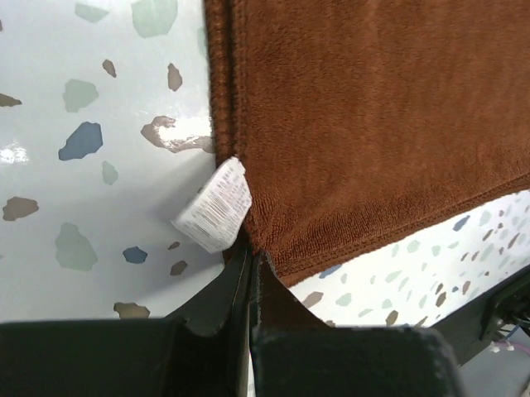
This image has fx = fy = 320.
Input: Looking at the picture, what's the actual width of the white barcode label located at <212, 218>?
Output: Looks like 3.2cm.
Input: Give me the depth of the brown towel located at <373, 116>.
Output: Its depth is about 15.9cm.
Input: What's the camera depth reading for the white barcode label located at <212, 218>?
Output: The depth is 13.0cm.
